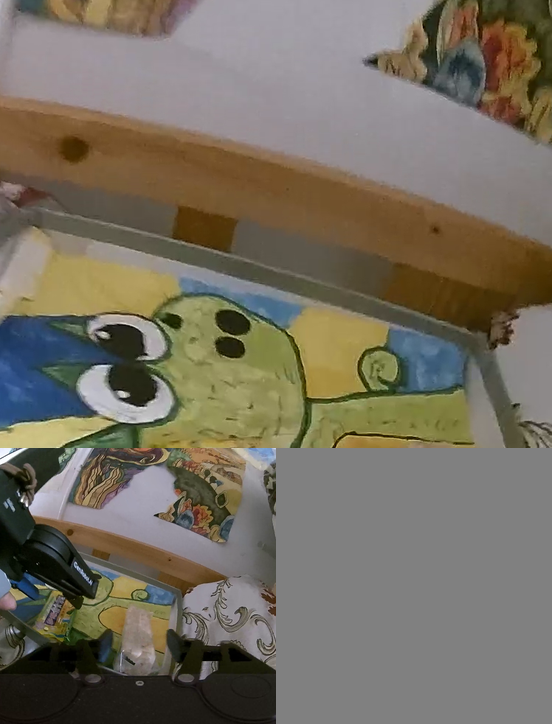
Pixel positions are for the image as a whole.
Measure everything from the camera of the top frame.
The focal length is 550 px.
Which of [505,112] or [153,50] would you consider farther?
[505,112]

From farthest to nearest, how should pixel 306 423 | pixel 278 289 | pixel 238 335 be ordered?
1. pixel 278 289
2. pixel 238 335
3. pixel 306 423

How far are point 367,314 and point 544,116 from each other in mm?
286

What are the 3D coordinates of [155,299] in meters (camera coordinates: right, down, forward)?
(-0.082, 0.051, 0.362)

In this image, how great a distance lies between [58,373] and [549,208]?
0.489 meters

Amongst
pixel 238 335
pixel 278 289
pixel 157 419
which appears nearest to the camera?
pixel 157 419

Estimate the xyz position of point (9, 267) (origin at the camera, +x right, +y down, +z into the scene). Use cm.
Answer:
(-17.6, 2.5, 33.3)

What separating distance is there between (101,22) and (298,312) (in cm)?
27.8

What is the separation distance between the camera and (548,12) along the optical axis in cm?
45.9

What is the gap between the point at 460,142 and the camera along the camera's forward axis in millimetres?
492

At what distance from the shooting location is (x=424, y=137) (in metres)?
0.485

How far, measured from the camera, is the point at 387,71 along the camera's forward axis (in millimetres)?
463

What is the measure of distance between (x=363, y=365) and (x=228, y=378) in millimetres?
102

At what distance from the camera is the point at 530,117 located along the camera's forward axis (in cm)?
49.2

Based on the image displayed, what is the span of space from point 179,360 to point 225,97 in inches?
9.00

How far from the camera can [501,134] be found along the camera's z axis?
0.494 meters

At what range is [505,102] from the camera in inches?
19.09

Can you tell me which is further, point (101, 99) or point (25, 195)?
point (101, 99)

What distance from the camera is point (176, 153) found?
0.395 metres

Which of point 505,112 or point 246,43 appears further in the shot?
point 505,112

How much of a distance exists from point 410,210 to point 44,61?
0.321 m

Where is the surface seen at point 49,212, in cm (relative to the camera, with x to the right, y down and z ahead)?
(-15.7, -1.1, 36.3)

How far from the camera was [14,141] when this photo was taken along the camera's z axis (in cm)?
36.9
